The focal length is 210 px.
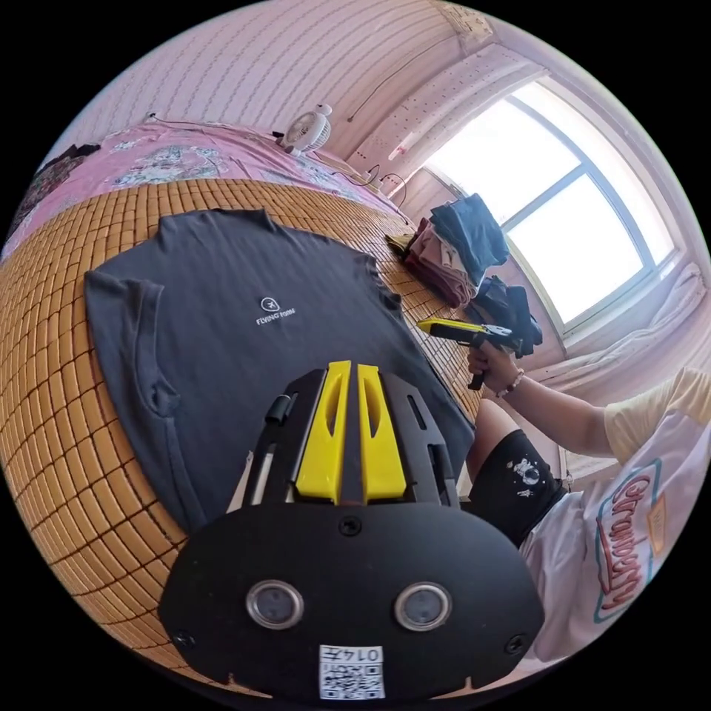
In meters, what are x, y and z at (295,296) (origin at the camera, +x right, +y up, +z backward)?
(-0.085, 0.089, -0.267)

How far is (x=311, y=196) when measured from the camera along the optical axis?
0.461m

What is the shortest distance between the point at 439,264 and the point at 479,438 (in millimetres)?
453

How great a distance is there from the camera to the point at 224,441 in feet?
0.475

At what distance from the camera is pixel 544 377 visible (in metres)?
1.132

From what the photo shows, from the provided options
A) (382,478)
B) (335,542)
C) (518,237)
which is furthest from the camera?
(518,237)

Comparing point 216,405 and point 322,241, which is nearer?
point 216,405

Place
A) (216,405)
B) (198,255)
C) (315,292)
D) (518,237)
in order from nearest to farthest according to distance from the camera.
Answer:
(216,405)
(198,255)
(315,292)
(518,237)

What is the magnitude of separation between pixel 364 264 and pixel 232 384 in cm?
35.0

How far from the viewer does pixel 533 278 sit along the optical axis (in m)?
1.176

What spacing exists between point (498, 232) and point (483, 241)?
10.7cm

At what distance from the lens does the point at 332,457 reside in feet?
0.228

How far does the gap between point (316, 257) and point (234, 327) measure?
0.694ft

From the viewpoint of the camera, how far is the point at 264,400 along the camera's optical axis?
7.20 inches

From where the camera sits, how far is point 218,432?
0.477 ft

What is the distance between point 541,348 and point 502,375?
1433mm

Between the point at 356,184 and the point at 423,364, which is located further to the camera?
the point at 356,184

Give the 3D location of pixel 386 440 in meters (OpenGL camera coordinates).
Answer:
(0.010, -0.030, -0.076)

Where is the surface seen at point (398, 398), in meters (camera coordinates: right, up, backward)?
(0.018, -0.017, -0.095)

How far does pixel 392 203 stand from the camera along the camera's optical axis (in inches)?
38.43

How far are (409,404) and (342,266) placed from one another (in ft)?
1.123

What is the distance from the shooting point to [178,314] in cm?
16.1

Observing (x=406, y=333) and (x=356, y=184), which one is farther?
(x=356, y=184)
